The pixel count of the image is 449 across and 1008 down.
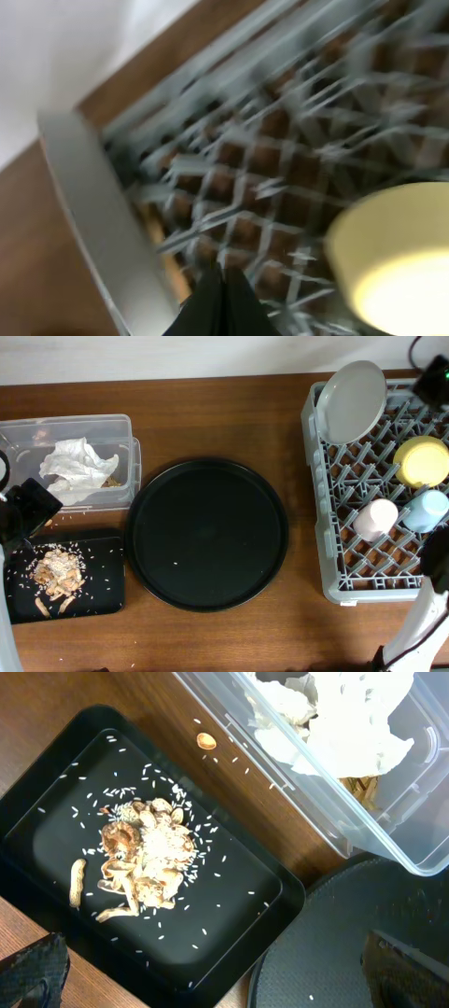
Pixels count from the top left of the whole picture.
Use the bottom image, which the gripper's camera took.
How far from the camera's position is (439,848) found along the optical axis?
0.821 ft

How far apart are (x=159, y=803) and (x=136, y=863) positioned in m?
0.064

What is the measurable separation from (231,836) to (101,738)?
16.1 centimetres

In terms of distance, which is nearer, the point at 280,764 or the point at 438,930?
the point at 280,764

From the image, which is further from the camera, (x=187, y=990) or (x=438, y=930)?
(x=438, y=930)

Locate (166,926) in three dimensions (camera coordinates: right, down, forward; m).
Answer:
(-0.061, 0.092, 0.321)

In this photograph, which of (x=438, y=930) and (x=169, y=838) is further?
(x=438, y=930)

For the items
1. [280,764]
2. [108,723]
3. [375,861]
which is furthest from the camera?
[375,861]

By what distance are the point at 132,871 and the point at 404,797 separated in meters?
0.308

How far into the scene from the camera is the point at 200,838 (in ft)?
1.036

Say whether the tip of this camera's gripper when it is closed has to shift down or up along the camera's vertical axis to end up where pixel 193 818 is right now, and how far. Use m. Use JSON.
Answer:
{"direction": "up", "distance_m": 0.057}

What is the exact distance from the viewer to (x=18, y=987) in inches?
2.79

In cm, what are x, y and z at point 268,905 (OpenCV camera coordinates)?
(4.9, 7.3, 33.5)

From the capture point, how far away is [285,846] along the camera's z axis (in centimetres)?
33.5

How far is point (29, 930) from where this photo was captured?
30.3 centimetres

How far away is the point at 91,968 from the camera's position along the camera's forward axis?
31.6 centimetres

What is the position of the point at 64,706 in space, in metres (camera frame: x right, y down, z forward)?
(-0.153, -0.128, 0.287)

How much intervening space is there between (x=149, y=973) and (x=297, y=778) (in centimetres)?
25.8

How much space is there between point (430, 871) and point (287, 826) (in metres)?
0.137

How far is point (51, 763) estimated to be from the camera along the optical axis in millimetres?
268

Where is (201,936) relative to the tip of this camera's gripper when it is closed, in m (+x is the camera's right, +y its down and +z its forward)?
(-0.022, 0.071, 0.233)

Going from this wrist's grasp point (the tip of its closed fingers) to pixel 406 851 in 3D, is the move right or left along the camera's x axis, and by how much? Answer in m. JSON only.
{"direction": "right", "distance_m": 0.161}

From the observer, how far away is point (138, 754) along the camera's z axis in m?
0.298

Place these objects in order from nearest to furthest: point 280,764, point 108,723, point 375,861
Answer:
point 108,723, point 280,764, point 375,861

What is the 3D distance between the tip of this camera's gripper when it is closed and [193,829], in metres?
0.225

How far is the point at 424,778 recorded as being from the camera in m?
0.342

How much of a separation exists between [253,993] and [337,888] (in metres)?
0.152
